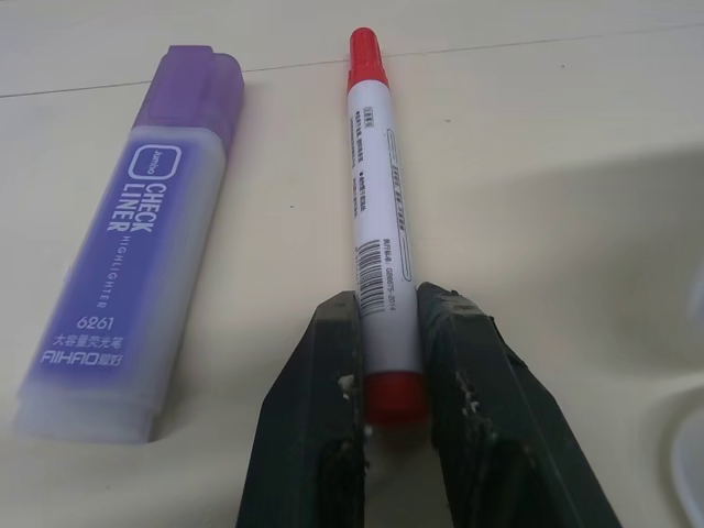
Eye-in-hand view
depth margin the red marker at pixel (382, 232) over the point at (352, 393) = 0.039 meters
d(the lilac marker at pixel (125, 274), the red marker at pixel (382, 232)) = 0.057 meters
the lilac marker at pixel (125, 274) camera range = 0.091 meters
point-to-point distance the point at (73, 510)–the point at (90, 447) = 0.012 meters
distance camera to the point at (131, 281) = 0.090 meters
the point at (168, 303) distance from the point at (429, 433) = 0.061 meters
